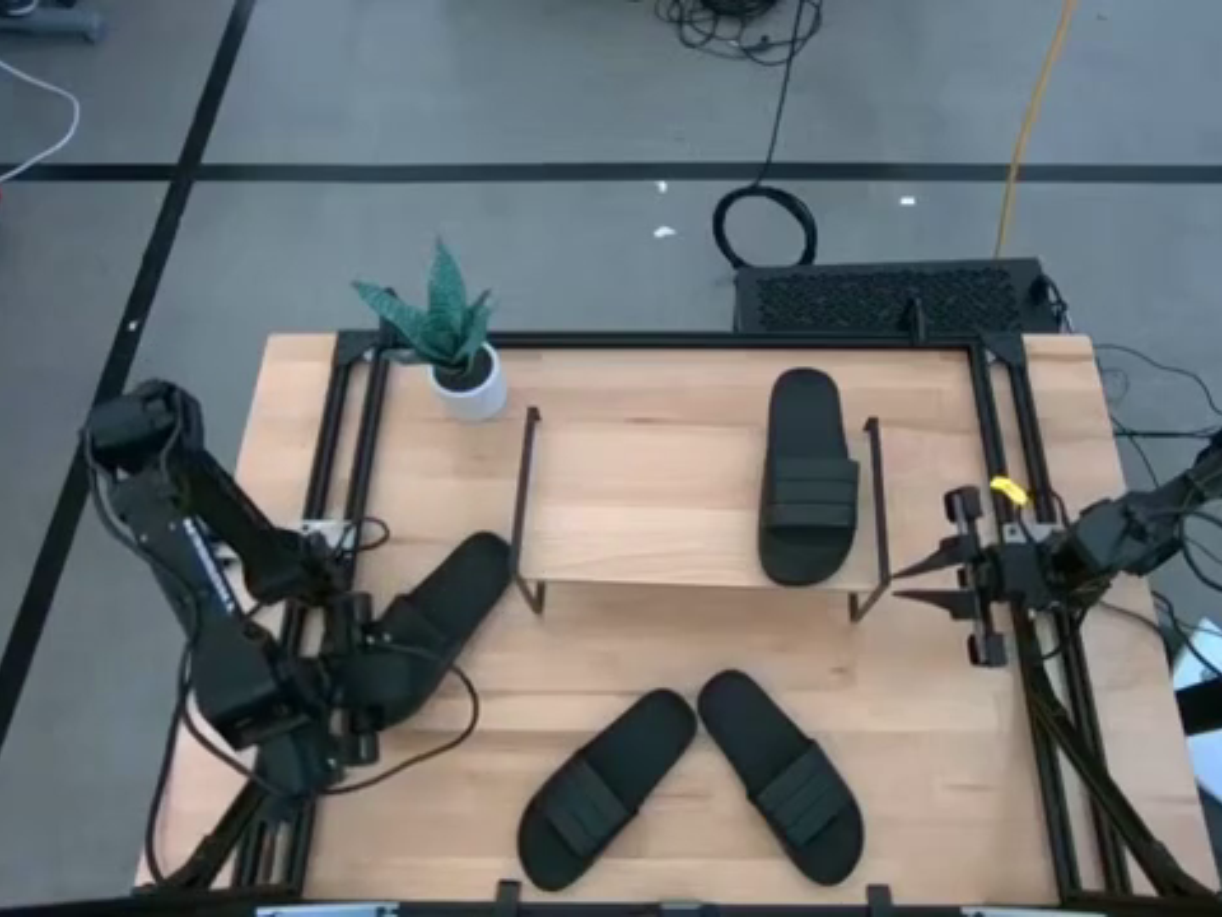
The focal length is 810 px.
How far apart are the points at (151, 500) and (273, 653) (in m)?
0.17
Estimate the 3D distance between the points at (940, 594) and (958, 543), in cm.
5.4
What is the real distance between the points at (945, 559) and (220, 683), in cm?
67.6
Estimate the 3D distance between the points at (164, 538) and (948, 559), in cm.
71.2
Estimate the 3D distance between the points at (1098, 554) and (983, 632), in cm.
13.9
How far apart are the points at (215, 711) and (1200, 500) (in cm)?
96.2
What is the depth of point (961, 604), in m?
0.80
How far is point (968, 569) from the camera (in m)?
0.82
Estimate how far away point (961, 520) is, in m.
0.83
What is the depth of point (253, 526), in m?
0.84
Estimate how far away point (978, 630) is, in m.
0.81
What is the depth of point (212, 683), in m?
0.69
